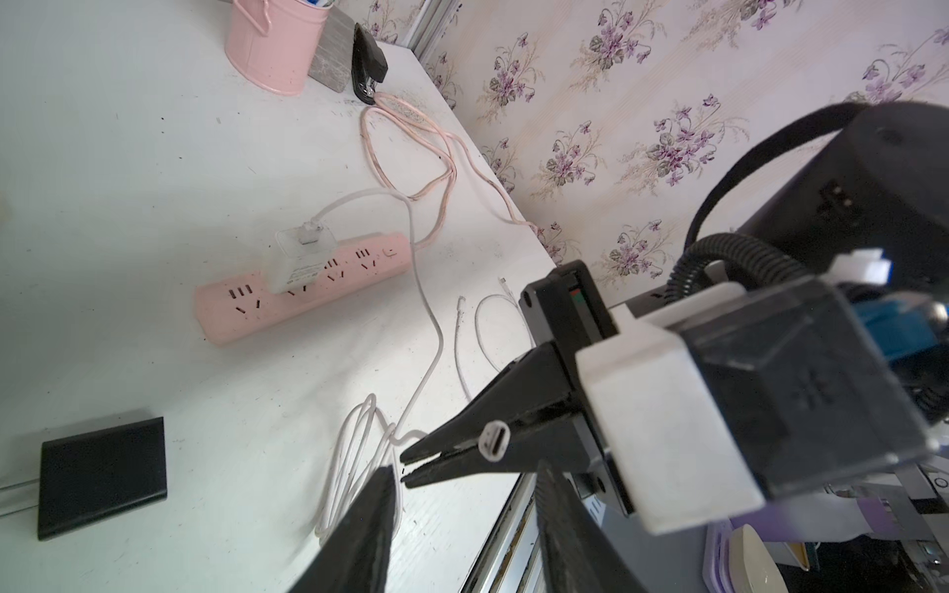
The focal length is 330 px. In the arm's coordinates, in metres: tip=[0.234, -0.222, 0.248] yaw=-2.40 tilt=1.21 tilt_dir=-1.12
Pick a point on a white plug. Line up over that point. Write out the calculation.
White plug: at (494, 440)
Spot straight below the gripper: (469, 480)
Error right in the image ~ 0.030 m
Error up in the image ~ 0.019 m
Image right, in the arm's axes = (cos(yaw), sin(yaw)) = (cos(-2.40), sin(-2.40)) = (-0.737, -0.675)
Image up, in the arm's axes = (-sin(yaw), cos(yaw)) = (0.675, -0.737)
Move = error right * image right + error up * image up = 0.030 * (-0.737, -0.675) + 0.019 * (0.675, -0.737) = (-0.009, -0.034) m
Goal = tip + move = (0.234, -0.222) + (-0.009, -0.034) = (0.225, -0.256) m
Length of the move = sqrt((-0.009)**2 + (-0.034)**2) = 0.035 m
Lined up to begin with (within 0.02 m)? 0.035 >= 0.02, so no
